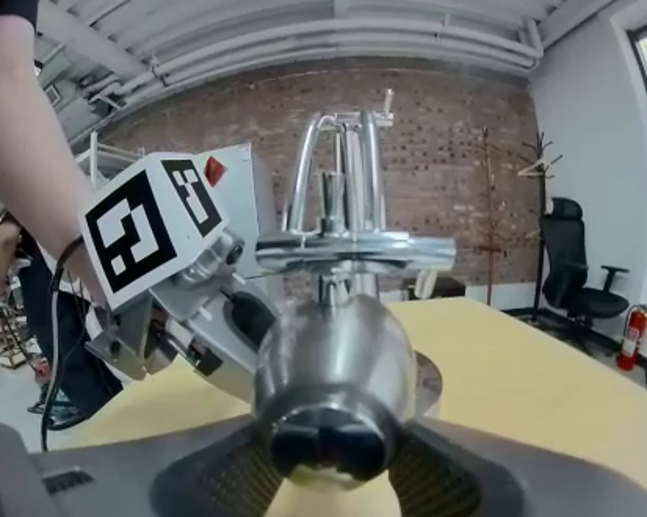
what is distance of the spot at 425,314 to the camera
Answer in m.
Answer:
0.443 meters
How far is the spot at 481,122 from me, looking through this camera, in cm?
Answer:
181.2 centimeters
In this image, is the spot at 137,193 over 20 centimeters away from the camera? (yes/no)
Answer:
No
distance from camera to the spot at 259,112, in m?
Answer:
1.967 meters
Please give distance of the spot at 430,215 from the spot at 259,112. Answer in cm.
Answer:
175.7 centimeters
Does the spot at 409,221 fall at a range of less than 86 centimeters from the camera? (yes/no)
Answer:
No
